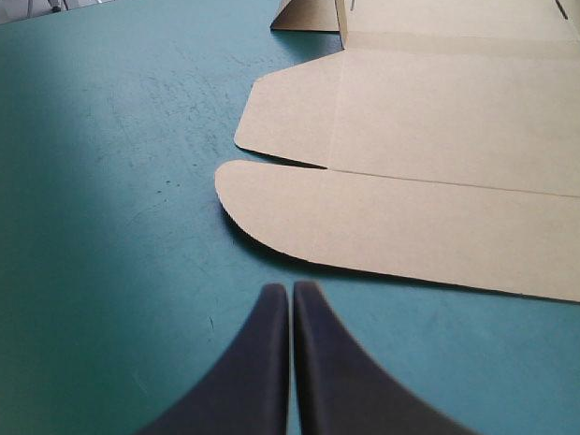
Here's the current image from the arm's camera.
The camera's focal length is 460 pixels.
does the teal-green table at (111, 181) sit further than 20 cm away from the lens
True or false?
True
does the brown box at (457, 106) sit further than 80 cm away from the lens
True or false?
False
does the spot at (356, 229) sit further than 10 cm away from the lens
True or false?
True
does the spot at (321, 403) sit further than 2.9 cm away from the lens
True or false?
True
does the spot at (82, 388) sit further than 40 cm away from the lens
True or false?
False
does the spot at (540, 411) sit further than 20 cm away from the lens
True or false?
True
